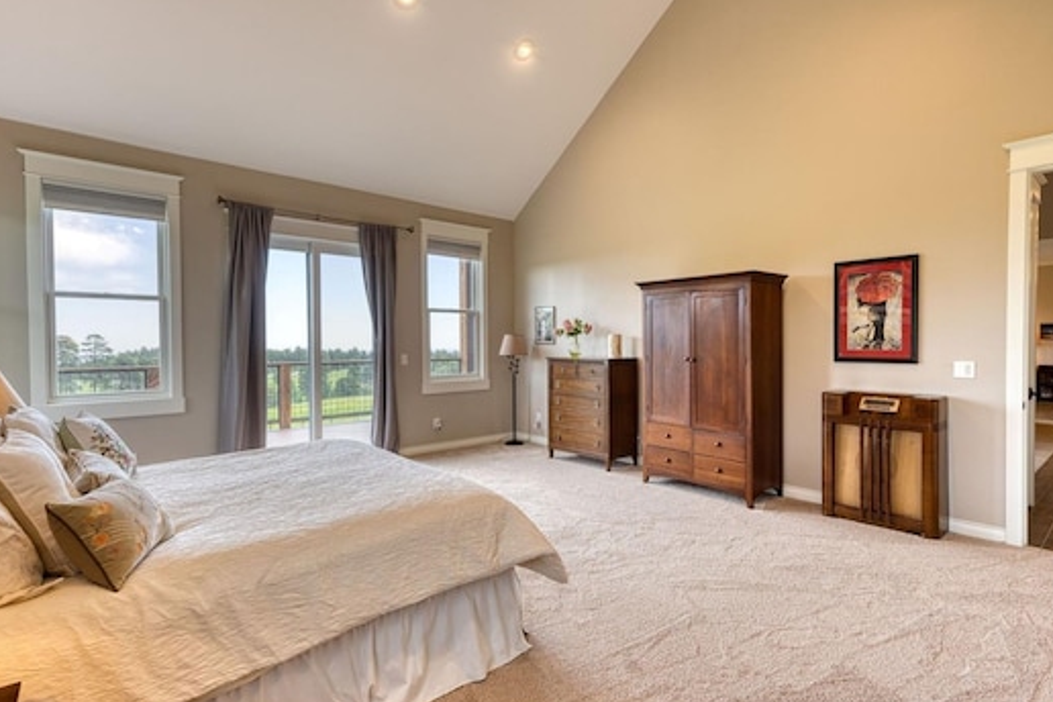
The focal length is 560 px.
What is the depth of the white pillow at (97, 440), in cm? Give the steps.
Edges: (57, 426), (136, 455)
True span ~ 38.1 cm
Span in the image = sqrt((136 - 57)**2 + (455 - 426)**2) = 84 px
Depth = focal length * true span / span in the image = 560 * 38.1 / 84 = 254.0 cm
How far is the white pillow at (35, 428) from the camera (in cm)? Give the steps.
Edges: (3, 423), (63, 449)
True span ~ 26.1 cm
Span in the image = sqrt((63 - 3)**2 + (449 - 423)**2) = 65 px
Depth = focal length * true span / span in the image = 560 * 26.1 / 65 = 224.9 cm
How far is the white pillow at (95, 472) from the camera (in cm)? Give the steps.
Edges: (69, 475), (130, 475)
True span ~ 22.4 cm
Span in the image = 130 - 69 = 61 px
Depth = focal length * true span / span in the image = 560 * 22.4 / 61 = 205.6 cm
